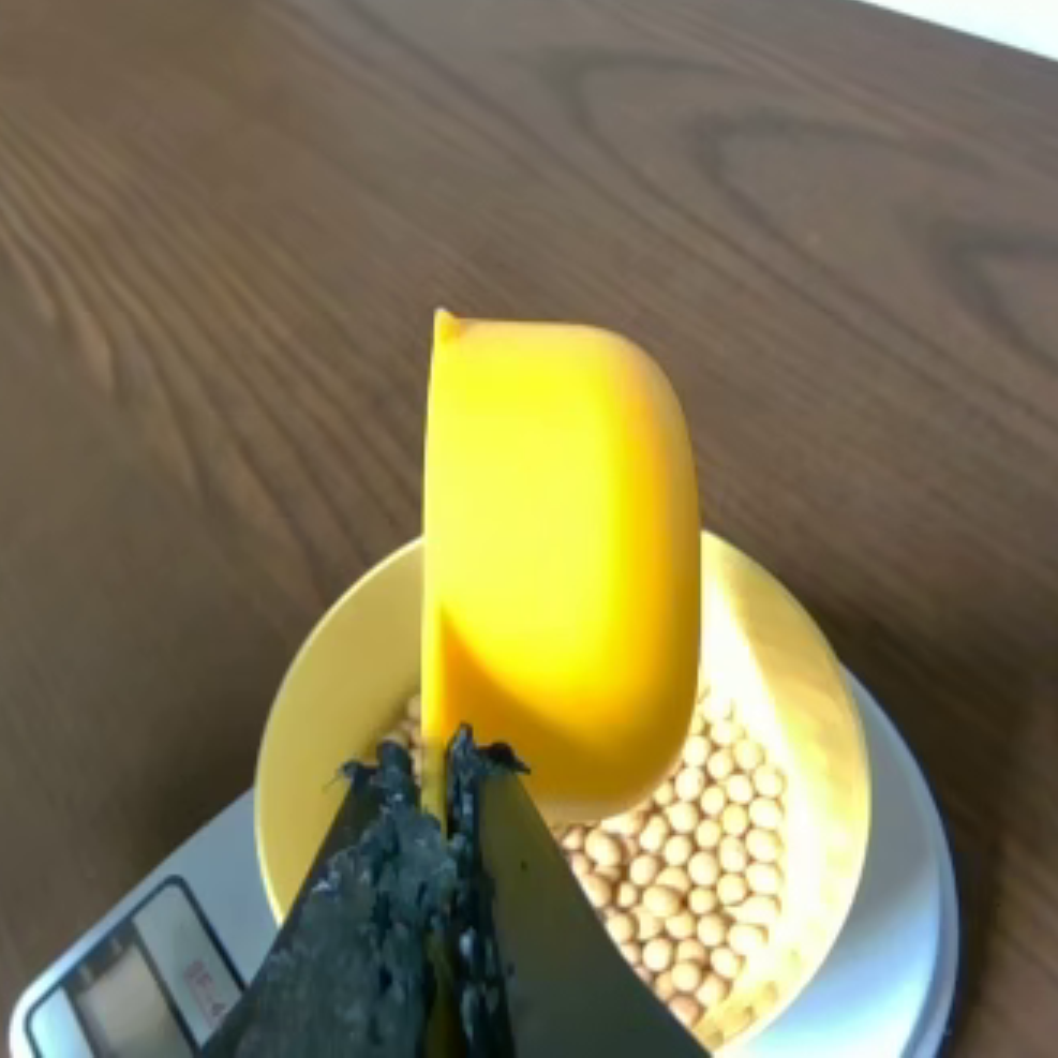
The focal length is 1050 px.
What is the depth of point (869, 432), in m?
0.32
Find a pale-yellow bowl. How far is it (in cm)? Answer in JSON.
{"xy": [355, 676], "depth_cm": 24.0}
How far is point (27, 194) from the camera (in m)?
0.53
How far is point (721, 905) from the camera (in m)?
0.21
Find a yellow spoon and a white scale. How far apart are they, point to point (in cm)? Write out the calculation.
Yellow spoon: pixel (561, 500), depth ≈ 11.1 cm
White scale: pixel (133, 998), depth ≈ 26.1 cm
Gap in the image plane ≈ 15.5 cm
Depth gap = 26.1 - 11.1 = 15.0 cm
Total distance = √(gap in the image plane² + depth gap²) = √(15.5² + 15.0²) = 21.6 cm
